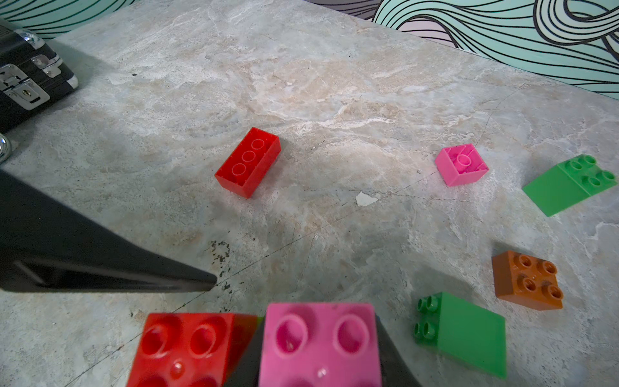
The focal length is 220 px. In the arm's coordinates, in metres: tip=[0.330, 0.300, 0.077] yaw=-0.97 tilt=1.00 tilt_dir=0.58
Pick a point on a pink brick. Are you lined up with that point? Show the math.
Pink brick: at (319, 342)
Going straight down, the gripper lands at: (316, 315)
Gap right in the picture ≈ 0.000 m
Gap up in the picture ≈ -0.009 m
Picture right, in the arm's axes = (cos(yaw), sin(yaw)) = (cos(-0.97), sin(-0.97)) = (0.565, -0.825)
Picture up, in the arm's axes = (-sin(yaw), cos(yaw)) = (0.825, 0.565)
Move = gap right × picture right + gap up × picture up = 0.000 × (0.565, -0.825) + (-0.009) × (0.825, 0.565) = (-0.007, -0.005) m
New position = tip + move = (0.330, 0.300) + (-0.007, -0.005) = (0.323, 0.295) m
Distance to move = √((-0.007)² + (-0.005)²) = 0.009 m
Lined up (within 0.02 m)? 0.009 < 0.02, so yes
